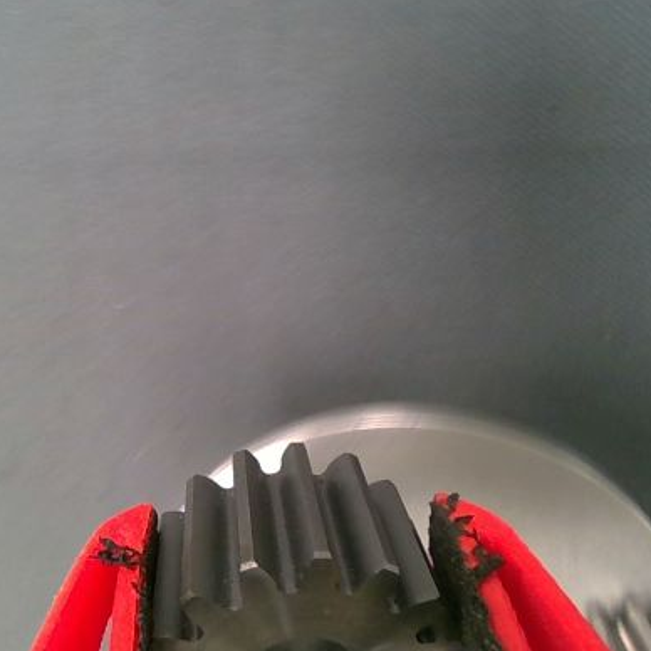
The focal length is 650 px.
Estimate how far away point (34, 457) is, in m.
0.167
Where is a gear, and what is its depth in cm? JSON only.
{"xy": [291, 616], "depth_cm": 7.9}
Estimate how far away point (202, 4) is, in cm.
12.9
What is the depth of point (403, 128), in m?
0.131
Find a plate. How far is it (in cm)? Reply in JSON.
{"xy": [534, 475], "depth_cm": 14.5}
